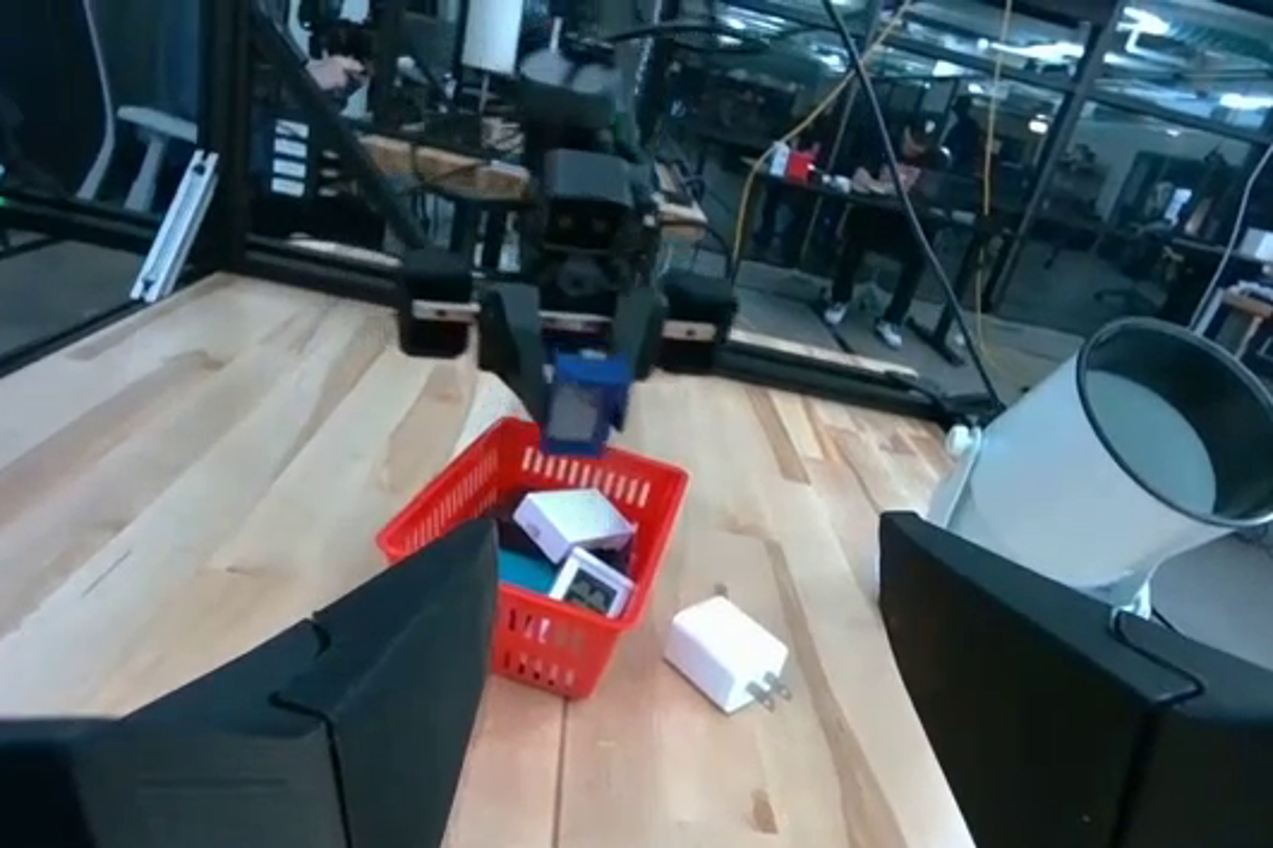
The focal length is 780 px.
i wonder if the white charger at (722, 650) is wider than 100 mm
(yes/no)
no
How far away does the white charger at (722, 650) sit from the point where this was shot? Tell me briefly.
Estimated at 354 mm.
